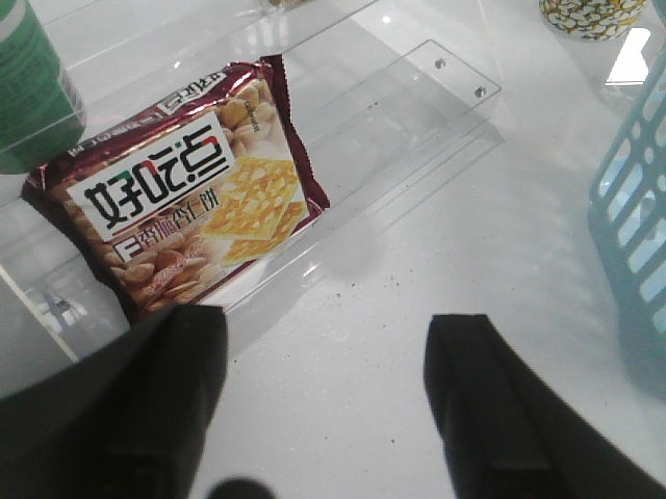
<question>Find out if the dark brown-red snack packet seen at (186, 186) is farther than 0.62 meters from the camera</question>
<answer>no</answer>
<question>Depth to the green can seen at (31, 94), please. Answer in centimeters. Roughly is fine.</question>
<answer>approx. 24 centimeters</answer>
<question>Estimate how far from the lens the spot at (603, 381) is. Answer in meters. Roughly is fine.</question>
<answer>approx. 0.31 meters</answer>
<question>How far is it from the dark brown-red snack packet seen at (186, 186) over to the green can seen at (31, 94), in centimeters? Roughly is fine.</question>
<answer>approx. 8 centimeters</answer>
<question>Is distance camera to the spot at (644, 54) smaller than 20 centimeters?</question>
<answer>no</answer>
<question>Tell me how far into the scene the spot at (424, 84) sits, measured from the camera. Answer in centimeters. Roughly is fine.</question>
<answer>approx. 45 centimeters</answer>
